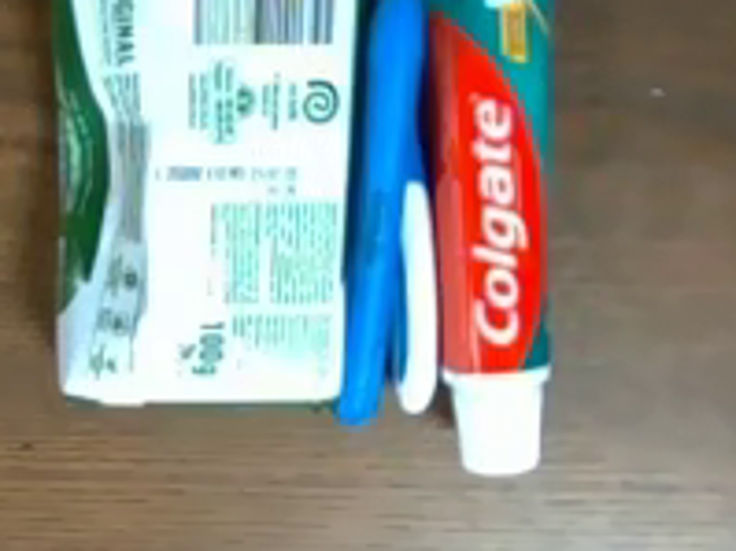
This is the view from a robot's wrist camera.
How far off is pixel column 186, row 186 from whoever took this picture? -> Approximately 22.4 cm.
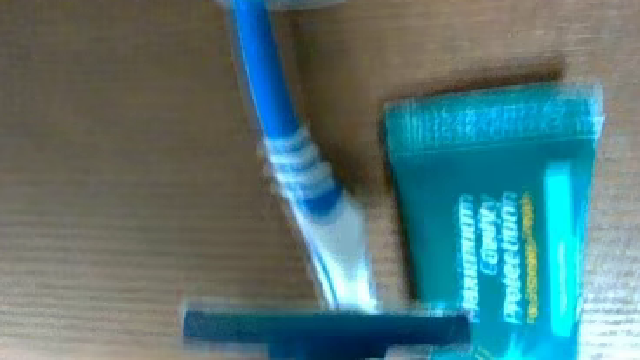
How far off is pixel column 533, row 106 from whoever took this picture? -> Approximately 9.5 cm.
